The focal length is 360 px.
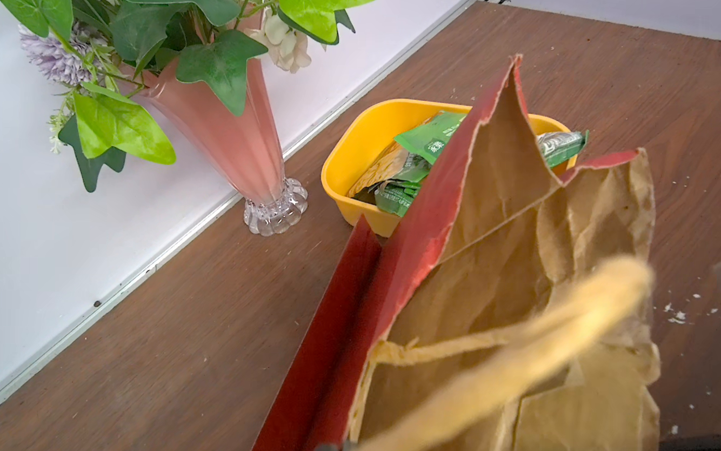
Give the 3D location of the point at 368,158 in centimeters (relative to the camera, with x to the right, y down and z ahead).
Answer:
(0.8, -8.0, 47.4)

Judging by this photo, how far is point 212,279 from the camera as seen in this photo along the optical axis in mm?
441

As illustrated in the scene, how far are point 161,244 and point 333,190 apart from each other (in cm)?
26.1

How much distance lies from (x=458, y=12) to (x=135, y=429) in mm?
737

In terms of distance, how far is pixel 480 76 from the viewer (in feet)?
1.78

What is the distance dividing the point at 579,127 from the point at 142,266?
578 millimetres

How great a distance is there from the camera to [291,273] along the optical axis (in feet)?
1.37

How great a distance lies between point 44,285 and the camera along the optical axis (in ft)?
1.35

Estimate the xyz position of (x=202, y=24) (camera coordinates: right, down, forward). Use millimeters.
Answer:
(-121, -142, 269)

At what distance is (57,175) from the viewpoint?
1.249ft

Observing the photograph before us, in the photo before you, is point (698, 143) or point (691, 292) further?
point (698, 143)

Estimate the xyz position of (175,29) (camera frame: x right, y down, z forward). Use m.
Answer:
(-0.141, -0.139, 0.268)

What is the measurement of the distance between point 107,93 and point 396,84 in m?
0.44

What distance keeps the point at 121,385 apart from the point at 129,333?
0.06 meters

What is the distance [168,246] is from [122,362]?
0.15 m

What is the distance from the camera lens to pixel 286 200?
455 mm

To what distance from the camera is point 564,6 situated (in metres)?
0.63

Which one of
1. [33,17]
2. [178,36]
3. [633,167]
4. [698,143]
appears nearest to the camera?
[633,167]

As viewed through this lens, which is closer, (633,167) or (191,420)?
(633,167)

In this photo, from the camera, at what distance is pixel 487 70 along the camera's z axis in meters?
0.55

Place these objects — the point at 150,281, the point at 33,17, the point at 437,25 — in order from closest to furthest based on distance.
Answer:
the point at 33,17 < the point at 150,281 < the point at 437,25

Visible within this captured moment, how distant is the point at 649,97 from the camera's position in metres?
0.46

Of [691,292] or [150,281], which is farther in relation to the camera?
[150,281]
